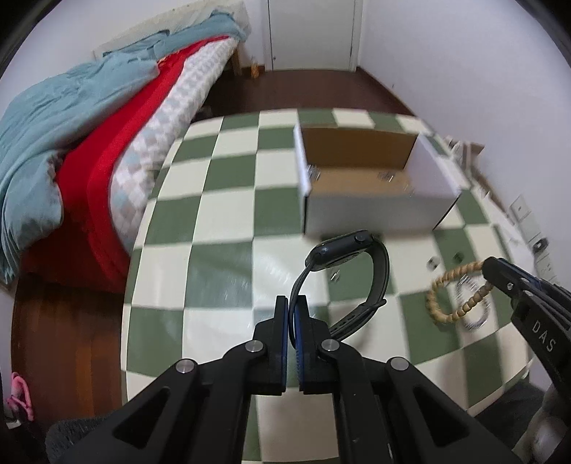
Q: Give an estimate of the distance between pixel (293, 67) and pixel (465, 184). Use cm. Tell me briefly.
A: The actual distance between pixel (293, 67) and pixel (465, 184) is close to 214.4 centimeters.
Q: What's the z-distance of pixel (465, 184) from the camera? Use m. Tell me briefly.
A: The depth of pixel (465, 184) is 0.294 meters.
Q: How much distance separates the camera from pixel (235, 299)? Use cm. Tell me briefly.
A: The distance from the camera to pixel (235, 299) is 20.9 centimeters.
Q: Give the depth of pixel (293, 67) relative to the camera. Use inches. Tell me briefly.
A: Pixel (293, 67) appears at a camera distance of 69.5 inches.
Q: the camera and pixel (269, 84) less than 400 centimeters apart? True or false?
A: true
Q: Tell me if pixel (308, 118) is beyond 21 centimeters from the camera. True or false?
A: true
